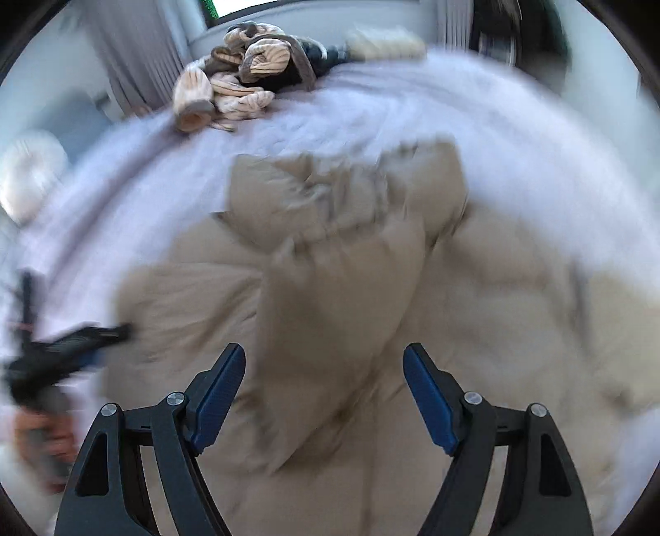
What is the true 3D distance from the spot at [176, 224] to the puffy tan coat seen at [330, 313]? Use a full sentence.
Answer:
The puffy tan coat seen at [330, 313] lies at a distance from the spot at [176, 224] of about 29.2cm.
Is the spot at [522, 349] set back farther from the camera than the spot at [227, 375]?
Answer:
Yes.
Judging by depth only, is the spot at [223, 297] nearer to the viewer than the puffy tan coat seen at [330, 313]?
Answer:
No.
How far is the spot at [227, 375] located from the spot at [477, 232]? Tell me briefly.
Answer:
Straight-line distance, the spot at [227, 375] to the spot at [477, 232]: 20.3cm.
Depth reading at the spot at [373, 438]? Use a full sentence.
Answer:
The camera depth at the spot at [373, 438] is 14.3cm.
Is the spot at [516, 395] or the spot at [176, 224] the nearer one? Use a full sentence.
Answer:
Of the spot at [176, 224] and the spot at [516, 395], the one nearer the lens is the spot at [516, 395].
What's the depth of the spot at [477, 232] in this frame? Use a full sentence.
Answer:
The camera depth at the spot at [477, 232] is 18.2cm.
